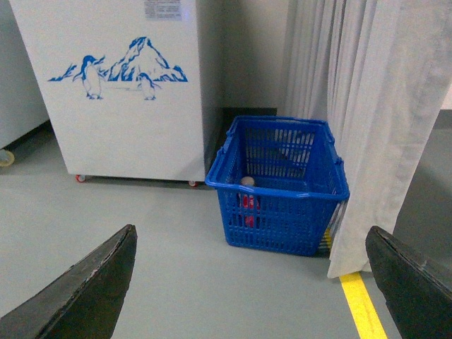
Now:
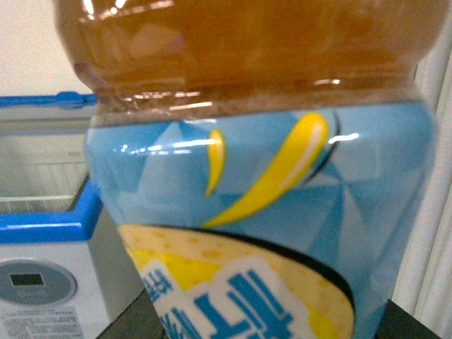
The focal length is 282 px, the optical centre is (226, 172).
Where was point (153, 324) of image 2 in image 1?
on the gripper
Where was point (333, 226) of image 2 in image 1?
out of view
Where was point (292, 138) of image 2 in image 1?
out of view
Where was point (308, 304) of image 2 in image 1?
out of view
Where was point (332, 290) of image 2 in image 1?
out of view
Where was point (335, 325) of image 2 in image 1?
out of view
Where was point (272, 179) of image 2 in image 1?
out of view
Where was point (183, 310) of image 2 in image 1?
out of view
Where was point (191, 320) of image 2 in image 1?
out of view
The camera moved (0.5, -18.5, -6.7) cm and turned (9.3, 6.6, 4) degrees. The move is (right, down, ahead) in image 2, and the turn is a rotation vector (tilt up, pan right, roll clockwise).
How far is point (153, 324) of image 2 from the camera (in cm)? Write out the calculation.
In image 1: it moves with the camera, so can't triangulate
Estimated depth ≈ 7.0 cm
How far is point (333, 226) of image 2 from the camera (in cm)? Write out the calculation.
In image 1: out of view, so can't triangulate
Estimated depth ≈ 11.9 cm
